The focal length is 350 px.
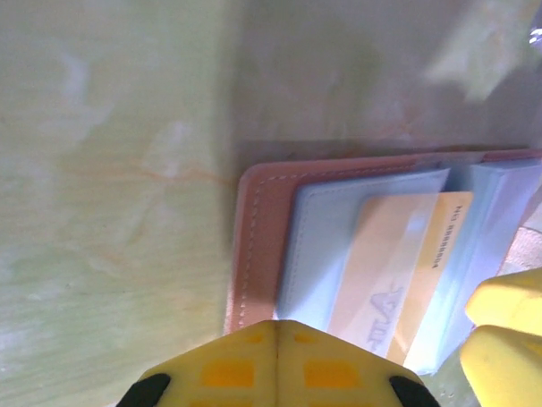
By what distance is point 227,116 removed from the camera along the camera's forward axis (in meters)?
0.074

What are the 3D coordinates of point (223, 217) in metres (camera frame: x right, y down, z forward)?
(-0.011, 0.003, 0.083)

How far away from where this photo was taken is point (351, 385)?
6.2 centimetres

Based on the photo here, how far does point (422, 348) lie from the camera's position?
0.153 m

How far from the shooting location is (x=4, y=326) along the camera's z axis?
0.066 metres

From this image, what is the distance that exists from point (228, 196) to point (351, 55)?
45mm

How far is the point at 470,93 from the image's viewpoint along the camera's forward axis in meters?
0.117

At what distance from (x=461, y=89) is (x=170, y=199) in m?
0.099

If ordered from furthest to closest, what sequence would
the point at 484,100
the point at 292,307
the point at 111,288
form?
the point at 484,100 → the point at 292,307 → the point at 111,288

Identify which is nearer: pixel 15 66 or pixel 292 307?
pixel 15 66

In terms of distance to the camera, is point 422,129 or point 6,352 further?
point 422,129

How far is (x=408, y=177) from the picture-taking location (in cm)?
10.3

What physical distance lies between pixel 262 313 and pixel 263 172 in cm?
4.1

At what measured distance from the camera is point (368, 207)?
9.8cm

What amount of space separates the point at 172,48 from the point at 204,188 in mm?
28

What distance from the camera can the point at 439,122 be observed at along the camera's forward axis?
0.374 ft

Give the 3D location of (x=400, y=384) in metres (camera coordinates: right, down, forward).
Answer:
(0.023, 0.032, 0.061)

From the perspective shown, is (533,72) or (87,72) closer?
(87,72)

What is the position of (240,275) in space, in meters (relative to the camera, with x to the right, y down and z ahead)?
(-0.008, 0.018, 0.087)

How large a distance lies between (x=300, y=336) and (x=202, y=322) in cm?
2.8

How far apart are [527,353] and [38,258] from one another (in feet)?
0.367

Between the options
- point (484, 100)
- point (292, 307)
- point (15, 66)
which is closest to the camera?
point (15, 66)

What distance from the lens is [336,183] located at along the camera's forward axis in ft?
0.292
